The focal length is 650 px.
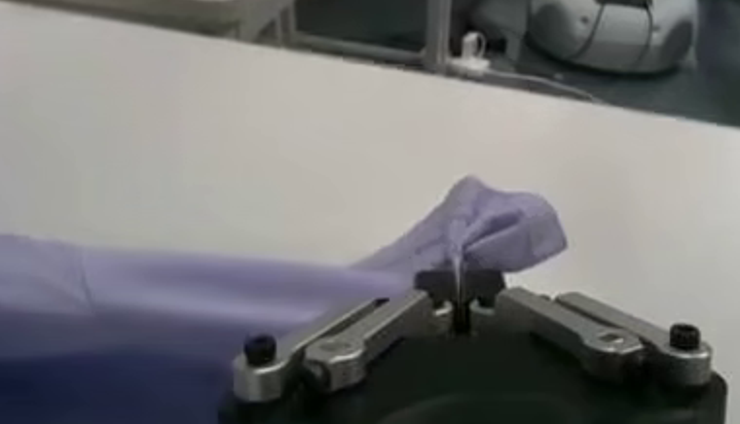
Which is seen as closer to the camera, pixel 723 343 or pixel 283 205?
pixel 723 343

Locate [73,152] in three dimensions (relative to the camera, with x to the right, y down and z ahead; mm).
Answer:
(-176, -37, 420)

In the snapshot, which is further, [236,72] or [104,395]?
[236,72]

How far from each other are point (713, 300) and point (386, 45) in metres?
2.01

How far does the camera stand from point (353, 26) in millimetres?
2349

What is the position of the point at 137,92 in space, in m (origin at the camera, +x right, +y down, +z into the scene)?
(-0.158, -0.084, 0.475)

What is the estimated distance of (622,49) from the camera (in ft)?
6.33

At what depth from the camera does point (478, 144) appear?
0.42m

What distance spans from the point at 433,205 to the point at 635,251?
0.12 metres

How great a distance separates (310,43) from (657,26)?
3.720 feet

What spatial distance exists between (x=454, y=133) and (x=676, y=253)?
164 mm

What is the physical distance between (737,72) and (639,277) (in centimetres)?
219.5

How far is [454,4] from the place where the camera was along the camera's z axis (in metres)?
2.49

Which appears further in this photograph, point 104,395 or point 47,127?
point 47,127

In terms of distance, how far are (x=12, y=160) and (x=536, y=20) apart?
196.4 cm

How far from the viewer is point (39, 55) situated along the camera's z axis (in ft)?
1.69

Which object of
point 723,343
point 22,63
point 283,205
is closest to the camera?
point 723,343

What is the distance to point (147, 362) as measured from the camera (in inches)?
11.59

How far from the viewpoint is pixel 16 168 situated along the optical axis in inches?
16.11

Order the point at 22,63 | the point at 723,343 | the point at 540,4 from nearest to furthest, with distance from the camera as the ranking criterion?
the point at 723,343
the point at 22,63
the point at 540,4

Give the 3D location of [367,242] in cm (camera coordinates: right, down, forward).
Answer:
(0.0, 1.6, 35.0)

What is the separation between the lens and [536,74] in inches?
81.98

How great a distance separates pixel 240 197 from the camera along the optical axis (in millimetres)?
383
